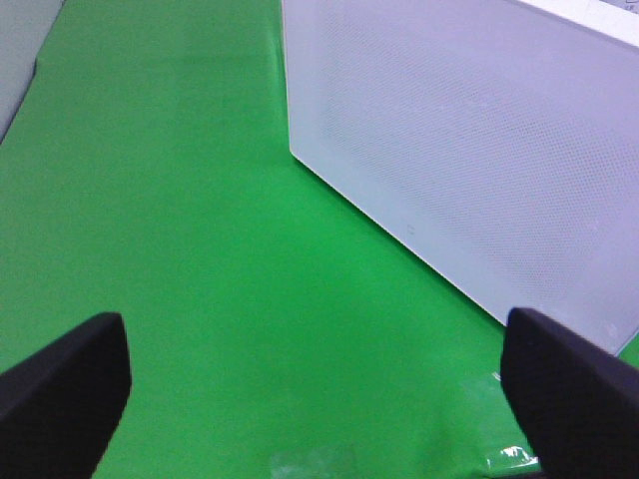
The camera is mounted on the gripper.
1. Depth estimate for the surface at [128, 264], please. [mm] Tell me briefly.
Estimated at 465 millimetres.
2. Depth estimate for the surface at [149, 458], please. [mm] Tell me briefly.
Estimated at 351 millimetres.
3. Depth estimate for the surface at [441, 288], please. [mm] Tell me briefly.
Estimated at 443 millimetres.
4. Depth estimate for the surface at [569, 352], please. [mm] Tell me briefly.
Estimated at 95 millimetres.
5. Depth estimate for the surface at [589, 336], please. [mm] Tell me briefly.
Estimated at 339 millimetres.
6. Depth estimate for the surface at [271, 275], please. [mm] Tell me briefly.
Estimated at 455 millimetres.
7. Please give distance of the surface at [589, 336] from the surface at [135, 313]. [mm] Tell me briefly.
It comes to 355 millimetres.
